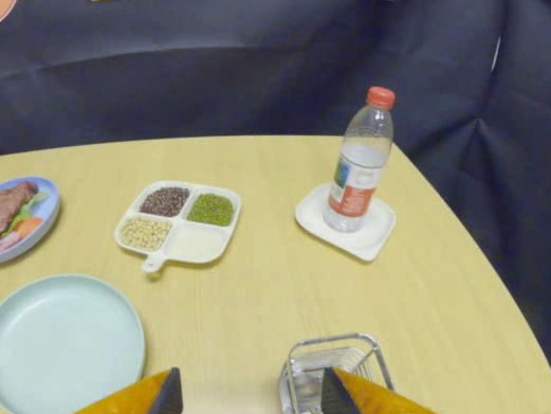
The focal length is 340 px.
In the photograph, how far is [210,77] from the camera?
0.738 m

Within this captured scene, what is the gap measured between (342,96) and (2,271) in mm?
852

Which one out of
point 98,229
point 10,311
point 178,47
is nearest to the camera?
point 10,311

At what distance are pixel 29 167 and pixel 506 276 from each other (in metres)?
1.335

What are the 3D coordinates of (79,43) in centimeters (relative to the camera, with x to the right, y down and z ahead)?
(-43.5, -43.6, 59.1)

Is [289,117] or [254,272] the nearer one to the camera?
[254,272]

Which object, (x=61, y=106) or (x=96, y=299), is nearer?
(x=96, y=299)

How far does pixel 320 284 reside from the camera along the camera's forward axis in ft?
1.371

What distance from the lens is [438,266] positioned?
453 millimetres

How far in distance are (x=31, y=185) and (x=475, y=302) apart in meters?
0.737

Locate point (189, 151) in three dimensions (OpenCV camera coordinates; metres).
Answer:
(-0.170, -0.128, 0.662)

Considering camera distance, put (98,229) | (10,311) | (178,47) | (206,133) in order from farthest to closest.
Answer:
(206,133), (178,47), (98,229), (10,311)

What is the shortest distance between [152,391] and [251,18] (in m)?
0.793

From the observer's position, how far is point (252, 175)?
1.987ft

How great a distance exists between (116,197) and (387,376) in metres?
0.496

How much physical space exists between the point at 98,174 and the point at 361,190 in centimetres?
46.6

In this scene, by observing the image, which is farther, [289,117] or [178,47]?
[289,117]

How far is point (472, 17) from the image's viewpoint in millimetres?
672

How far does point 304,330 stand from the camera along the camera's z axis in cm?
36.1

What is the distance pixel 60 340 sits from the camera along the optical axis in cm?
30.0

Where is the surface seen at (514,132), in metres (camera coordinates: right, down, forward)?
(0.684, -0.256, 0.775)

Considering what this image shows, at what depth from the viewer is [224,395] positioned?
11.35 inches

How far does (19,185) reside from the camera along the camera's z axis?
0.464m
